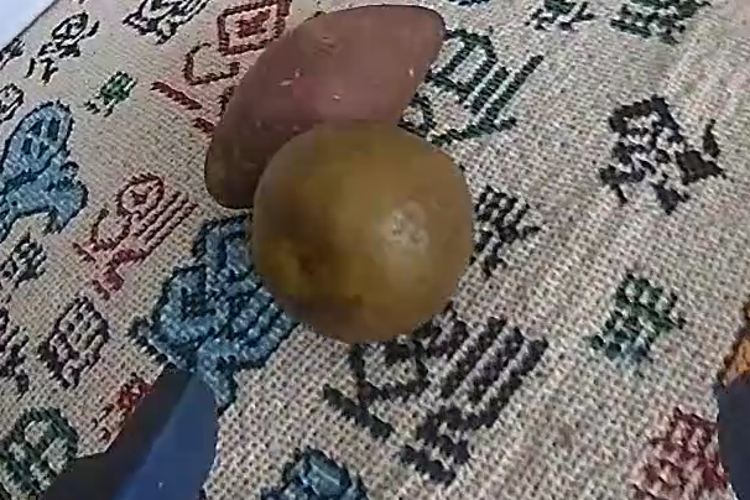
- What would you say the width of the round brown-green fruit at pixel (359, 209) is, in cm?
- Roughly 4.7 cm.
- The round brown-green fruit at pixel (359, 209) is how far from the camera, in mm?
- Roughly 147 mm.
